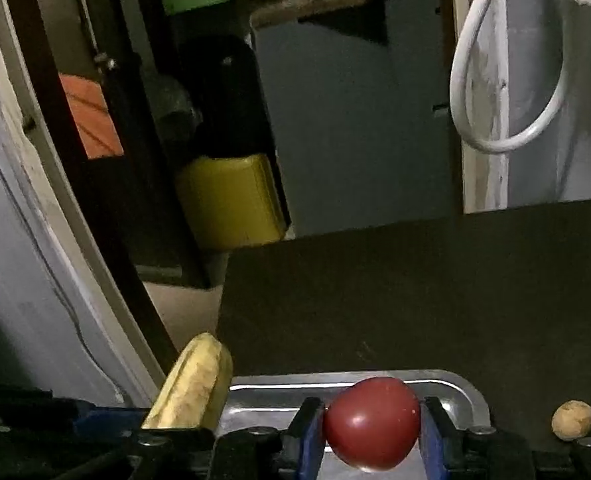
Query: What's the distance to the spot at 216,275 from the camera position? Answer in centimeters. Answer in a sentence.
Result: From the lens, the spot at 216,275 is about 180.8 centimeters away.
Query: Which has the lower depth value, the spot at 248,154 or the spot at 105,28? Answer in a sentence.
Result: In the depth comparison of the spot at 248,154 and the spot at 105,28, the closer one is the spot at 105,28.
Query: how far past the spot at 550,446 is the spot at 524,135, depth-wise
Answer in centimeters. Answer in a sentence.
Result: From the camera, the spot at 524,135 is more distant than the spot at 550,446 by 35.5 centimeters.
Query: closer one? the spot at 349,244 / the spot at 478,105
Answer in a sentence.
Result: Between the spot at 349,244 and the spot at 478,105, the one closer to the camera is the spot at 349,244.
Query: Judging from the image, how far is the spot at 550,446 from the spot at 105,28? Answer in centimeters. Answer in a sentence.
Result: From the spot at 550,446 to the spot at 105,28 it is 149.3 centimeters.
